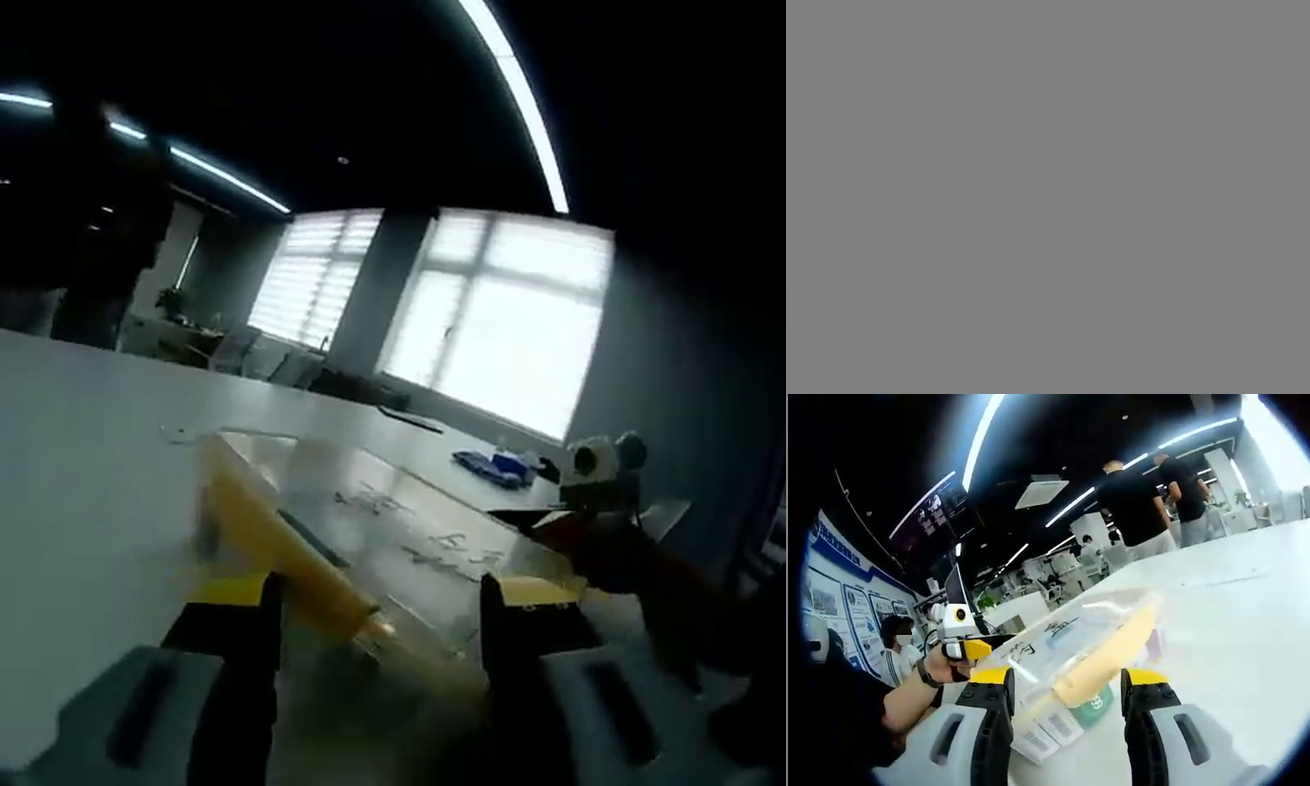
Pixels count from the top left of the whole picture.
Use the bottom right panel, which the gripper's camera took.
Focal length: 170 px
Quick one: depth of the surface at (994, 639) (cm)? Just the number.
31
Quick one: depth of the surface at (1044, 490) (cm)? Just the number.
283
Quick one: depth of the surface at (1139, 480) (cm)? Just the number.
97
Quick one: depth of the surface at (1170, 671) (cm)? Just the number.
16
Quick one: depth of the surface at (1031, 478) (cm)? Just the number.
245
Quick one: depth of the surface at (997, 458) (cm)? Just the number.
178
